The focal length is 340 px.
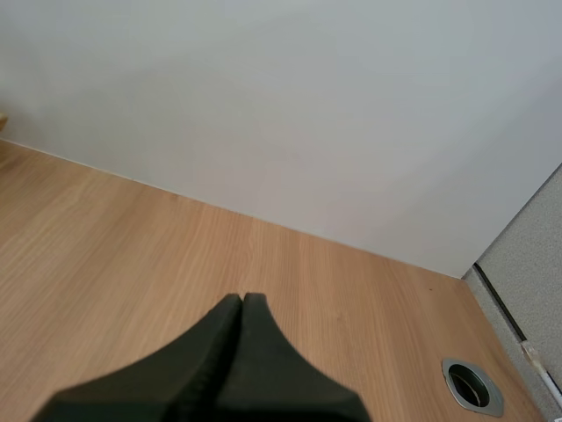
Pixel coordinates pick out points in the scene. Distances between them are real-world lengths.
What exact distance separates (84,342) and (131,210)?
0.210 metres

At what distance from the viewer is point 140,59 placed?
1.436 ft

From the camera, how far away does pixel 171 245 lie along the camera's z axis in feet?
1.503

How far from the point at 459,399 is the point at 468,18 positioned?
45.9 cm

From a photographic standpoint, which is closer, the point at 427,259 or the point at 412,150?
the point at 412,150

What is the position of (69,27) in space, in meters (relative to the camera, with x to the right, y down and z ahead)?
(-0.266, -0.233, 0.420)

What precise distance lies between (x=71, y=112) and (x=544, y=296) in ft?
2.390

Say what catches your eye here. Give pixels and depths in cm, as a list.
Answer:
- round metal grommet (472,387): 44.4 cm

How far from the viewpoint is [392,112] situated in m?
0.464

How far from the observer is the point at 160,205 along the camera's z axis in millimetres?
517

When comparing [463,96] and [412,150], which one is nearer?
[463,96]

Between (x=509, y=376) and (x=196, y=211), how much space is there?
0.517 metres

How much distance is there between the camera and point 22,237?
1.272 ft

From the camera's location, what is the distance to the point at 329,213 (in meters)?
0.562

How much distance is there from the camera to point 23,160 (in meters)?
0.492

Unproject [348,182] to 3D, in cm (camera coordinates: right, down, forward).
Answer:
(10.1, -5.0, 52.8)

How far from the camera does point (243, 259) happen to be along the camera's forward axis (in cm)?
48.3

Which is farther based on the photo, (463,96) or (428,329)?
(428,329)
